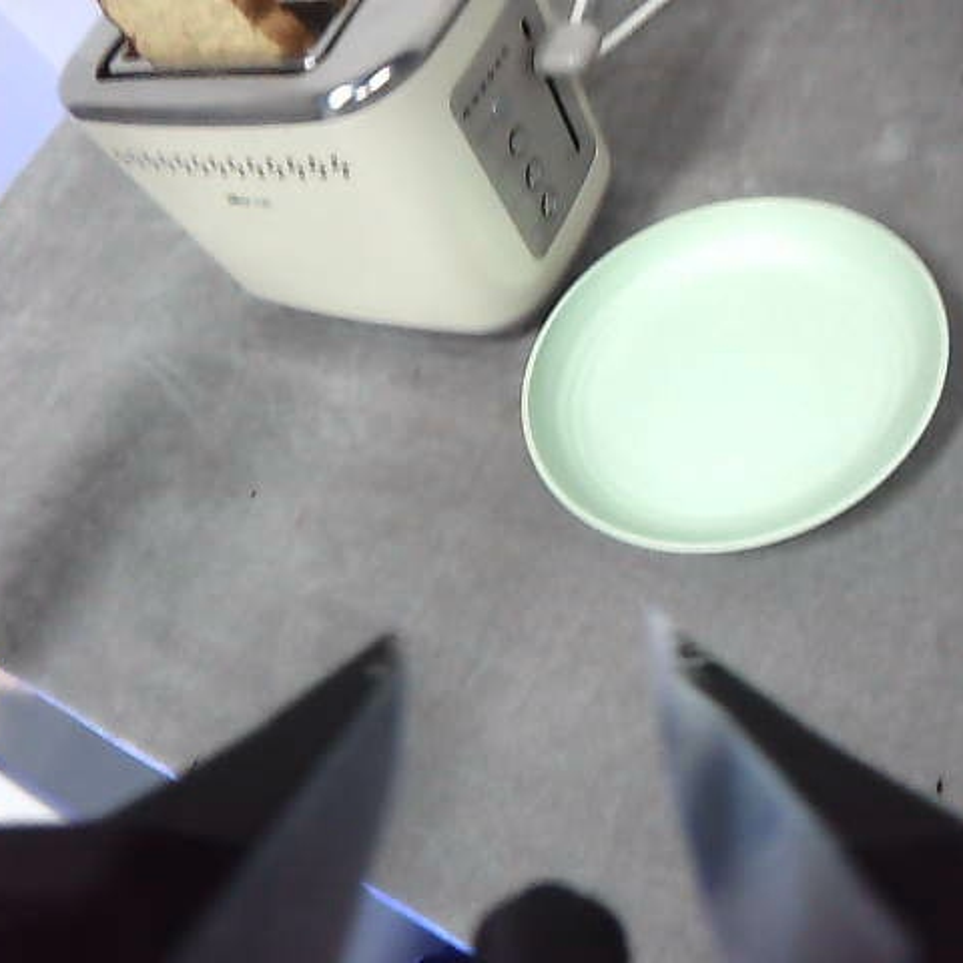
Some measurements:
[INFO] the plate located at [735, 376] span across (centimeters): 19.6
